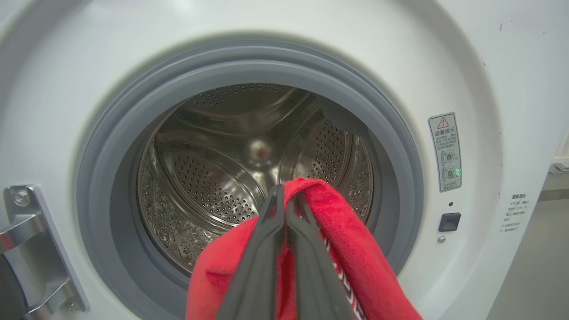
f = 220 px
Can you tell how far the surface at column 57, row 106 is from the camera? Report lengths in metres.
Close to 0.164 m.

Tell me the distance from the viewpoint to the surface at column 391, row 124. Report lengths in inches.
Somewhere near 7.4 in.

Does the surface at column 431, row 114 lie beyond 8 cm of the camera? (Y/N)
Y.

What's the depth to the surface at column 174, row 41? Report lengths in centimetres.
Its depth is about 15.8 cm.

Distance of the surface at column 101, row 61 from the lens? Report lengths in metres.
Estimated at 0.158 m.

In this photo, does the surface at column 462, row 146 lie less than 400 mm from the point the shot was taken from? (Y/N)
Y.

